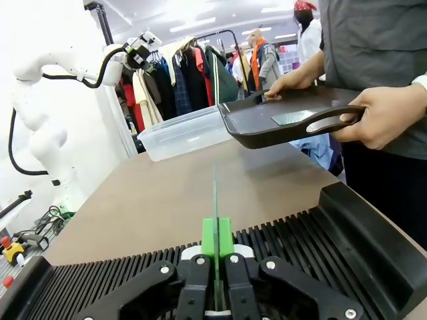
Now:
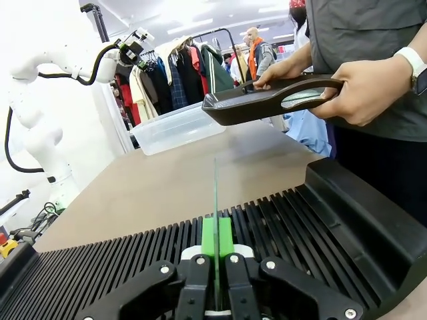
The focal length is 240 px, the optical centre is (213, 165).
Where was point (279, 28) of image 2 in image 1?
[281, 28]
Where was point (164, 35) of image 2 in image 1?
[166, 32]
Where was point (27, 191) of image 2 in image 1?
[29, 192]
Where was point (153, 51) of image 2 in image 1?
[156, 51]
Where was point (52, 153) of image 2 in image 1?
[56, 156]
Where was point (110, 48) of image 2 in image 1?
[117, 51]
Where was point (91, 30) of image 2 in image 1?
[95, 28]
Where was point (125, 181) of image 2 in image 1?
[134, 189]
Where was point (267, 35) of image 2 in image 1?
[269, 35]
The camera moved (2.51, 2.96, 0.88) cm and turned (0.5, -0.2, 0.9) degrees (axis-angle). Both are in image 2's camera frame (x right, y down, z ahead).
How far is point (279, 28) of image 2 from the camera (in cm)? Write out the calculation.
In image 1: (281, 28)
Lens distortion: too large to triangulate
Estimated depth: about 717.6 cm
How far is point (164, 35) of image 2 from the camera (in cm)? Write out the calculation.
In image 1: (166, 32)
Lens distortion: too large to triangulate
Estimated depth: about 501.4 cm
